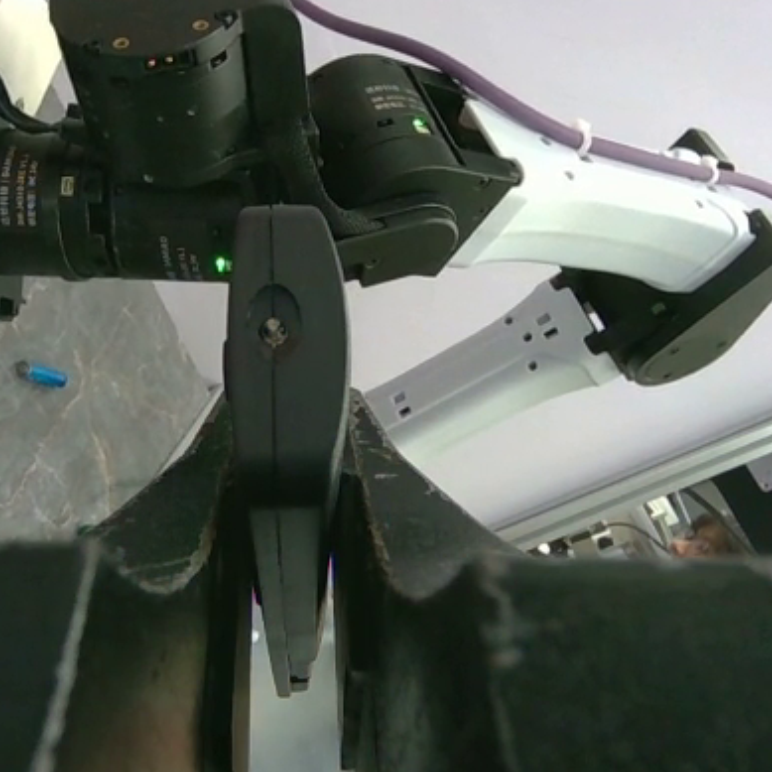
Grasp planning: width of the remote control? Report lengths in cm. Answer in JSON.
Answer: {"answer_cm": 1.2}
